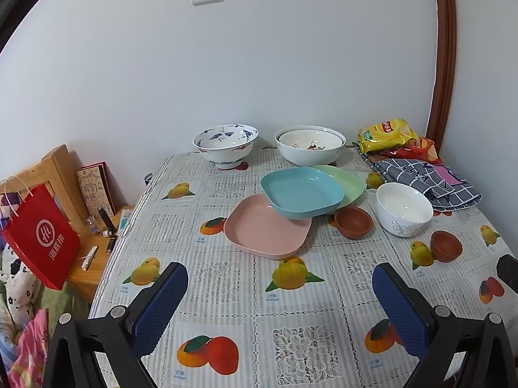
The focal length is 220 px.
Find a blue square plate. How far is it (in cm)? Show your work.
Position in the image: (299, 192)
Opposite edges: (267, 198), (340, 185)
Span in pixels = √((340 - 267)² + (198 - 185)²) = 74 px
Actual span ≈ 13.8 cm
Depth = focal length · actual span / span in pixels = 220 · 13.8 / 74 = 41.0 cm
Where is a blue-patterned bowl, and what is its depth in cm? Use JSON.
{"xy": [211, 142], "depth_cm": 61.4}
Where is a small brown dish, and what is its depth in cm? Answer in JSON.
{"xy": [445, 246], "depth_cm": 33.4}
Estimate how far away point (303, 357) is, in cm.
22.1
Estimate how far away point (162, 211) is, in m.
0.437
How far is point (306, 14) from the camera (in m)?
0.465
